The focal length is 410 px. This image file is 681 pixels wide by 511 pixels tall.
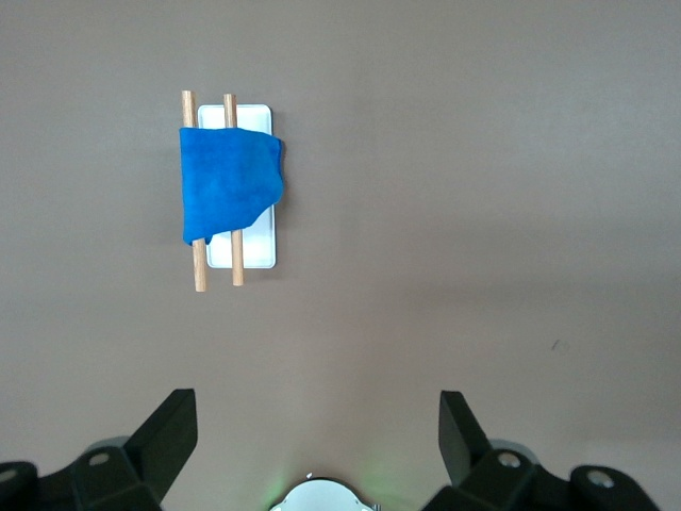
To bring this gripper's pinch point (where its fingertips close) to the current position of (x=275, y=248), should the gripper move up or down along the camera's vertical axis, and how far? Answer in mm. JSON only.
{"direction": "up", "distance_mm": 80}

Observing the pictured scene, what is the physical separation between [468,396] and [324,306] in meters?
0.284

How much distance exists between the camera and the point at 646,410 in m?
0.676

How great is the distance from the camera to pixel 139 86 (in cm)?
59.8

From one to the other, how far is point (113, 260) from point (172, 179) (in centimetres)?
16.5

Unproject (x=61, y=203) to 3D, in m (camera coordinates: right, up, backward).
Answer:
(-0.440, 0.087, -0.636)

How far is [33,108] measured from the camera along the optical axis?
60.8 cm

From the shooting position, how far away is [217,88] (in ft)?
1.955

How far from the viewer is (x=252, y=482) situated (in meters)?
0.725

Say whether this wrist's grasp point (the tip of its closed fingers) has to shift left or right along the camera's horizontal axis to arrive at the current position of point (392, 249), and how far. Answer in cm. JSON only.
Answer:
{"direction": "right", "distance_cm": 8.4}

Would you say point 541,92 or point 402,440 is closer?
point 541,92

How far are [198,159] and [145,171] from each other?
0.196 m

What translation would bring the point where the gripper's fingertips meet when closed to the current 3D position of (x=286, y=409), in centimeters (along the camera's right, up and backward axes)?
(-8.6, -18.9, -53.0)

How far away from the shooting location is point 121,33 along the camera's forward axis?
58.4 centimetres

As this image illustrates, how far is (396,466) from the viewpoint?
2.330 feet

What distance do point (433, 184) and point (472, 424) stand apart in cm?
52.4

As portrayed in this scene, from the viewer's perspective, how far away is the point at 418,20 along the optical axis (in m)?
0.569

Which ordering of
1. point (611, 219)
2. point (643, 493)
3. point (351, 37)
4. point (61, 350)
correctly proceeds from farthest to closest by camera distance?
1. point (61, 350)
2. point (611, 219)
3. point (351, 37)
4. point (643, 493)

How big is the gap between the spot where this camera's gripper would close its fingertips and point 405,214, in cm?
48.9

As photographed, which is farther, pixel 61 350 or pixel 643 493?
pixel 61 350

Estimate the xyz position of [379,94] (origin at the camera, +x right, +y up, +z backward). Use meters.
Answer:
(0.051, 0.238, -0.590)

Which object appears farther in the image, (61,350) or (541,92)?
(61,350)

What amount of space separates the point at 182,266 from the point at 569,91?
0.633m

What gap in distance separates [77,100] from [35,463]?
630mm

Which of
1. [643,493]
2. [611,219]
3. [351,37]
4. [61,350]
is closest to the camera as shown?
[643,493]

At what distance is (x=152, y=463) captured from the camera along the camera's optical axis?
0.118 m

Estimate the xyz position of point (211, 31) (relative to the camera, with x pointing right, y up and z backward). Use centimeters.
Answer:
(-18.8, 32.4, -58.0)
